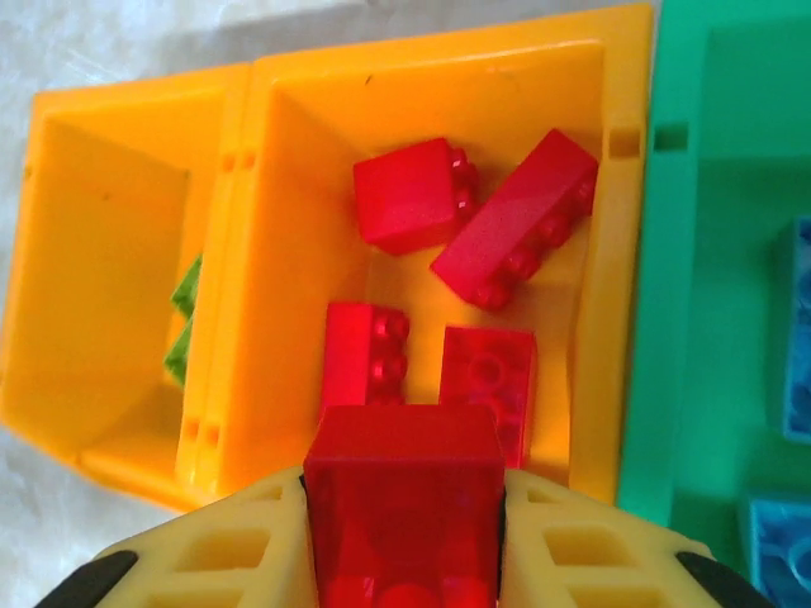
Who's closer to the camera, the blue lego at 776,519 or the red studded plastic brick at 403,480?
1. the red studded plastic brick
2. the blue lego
1

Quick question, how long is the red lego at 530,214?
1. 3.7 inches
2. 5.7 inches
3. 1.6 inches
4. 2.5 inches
4

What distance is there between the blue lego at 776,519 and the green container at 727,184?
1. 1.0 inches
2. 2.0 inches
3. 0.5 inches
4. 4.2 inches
4

